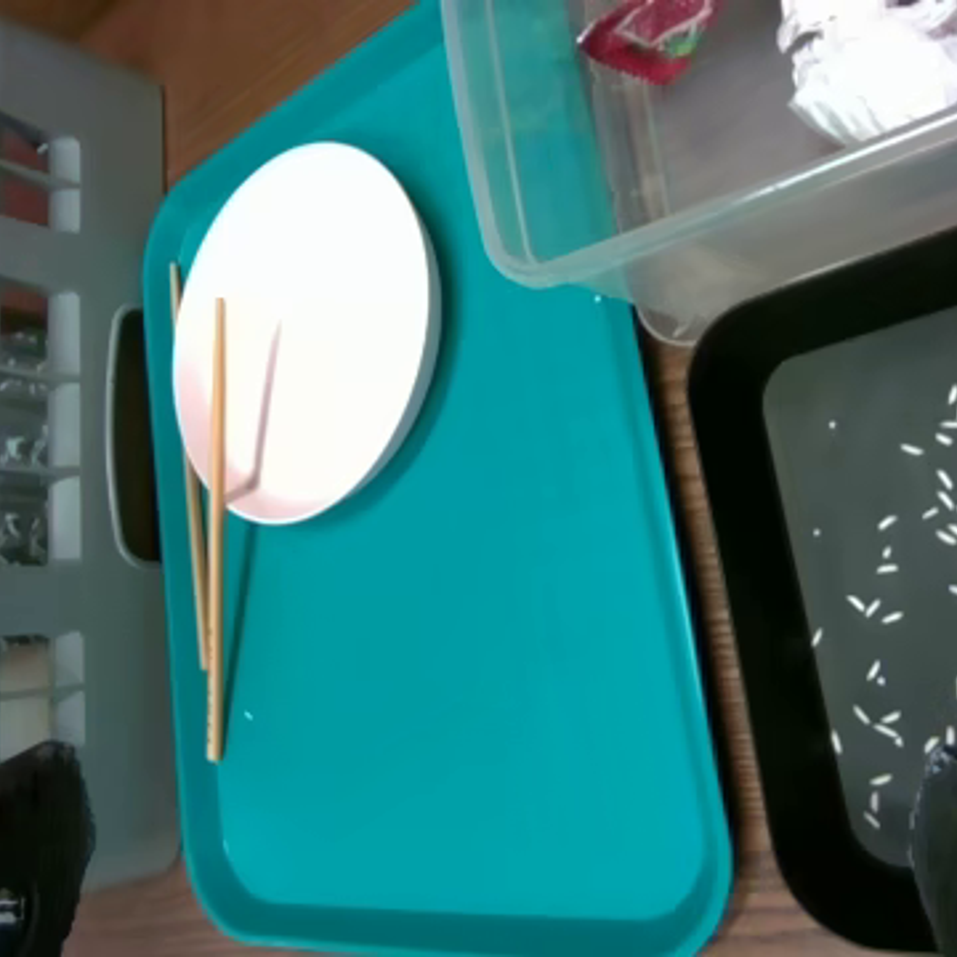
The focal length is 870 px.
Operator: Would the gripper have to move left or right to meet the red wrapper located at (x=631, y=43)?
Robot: right
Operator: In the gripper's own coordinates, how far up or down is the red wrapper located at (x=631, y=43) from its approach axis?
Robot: up by 8.4 centimetres
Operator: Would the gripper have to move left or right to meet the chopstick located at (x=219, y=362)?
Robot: left
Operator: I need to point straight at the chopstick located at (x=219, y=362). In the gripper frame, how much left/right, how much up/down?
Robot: left by 14.9 centimetres, then down by 6.3 centimetres
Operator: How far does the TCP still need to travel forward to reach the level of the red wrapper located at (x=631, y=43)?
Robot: 26.5 centimetres
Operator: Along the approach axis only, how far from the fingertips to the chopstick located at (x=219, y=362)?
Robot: 36.3 centimetres
